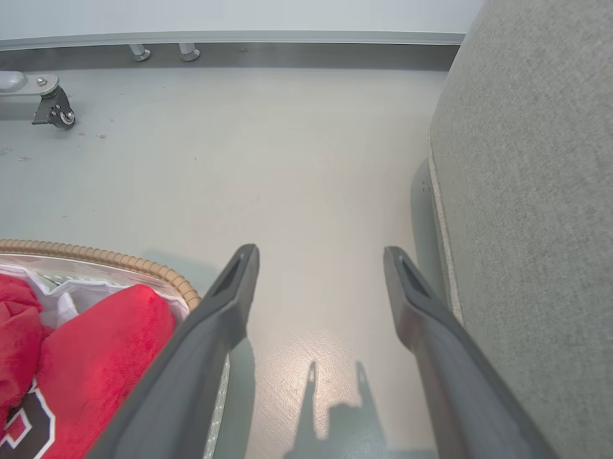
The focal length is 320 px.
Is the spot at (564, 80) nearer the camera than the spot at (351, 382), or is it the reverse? spot at (564, 80)
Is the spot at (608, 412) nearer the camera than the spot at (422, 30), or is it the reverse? spot at (608, 412)
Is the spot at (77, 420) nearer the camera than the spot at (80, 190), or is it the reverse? spot at (77, 420)
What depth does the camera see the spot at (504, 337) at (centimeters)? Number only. 18.3
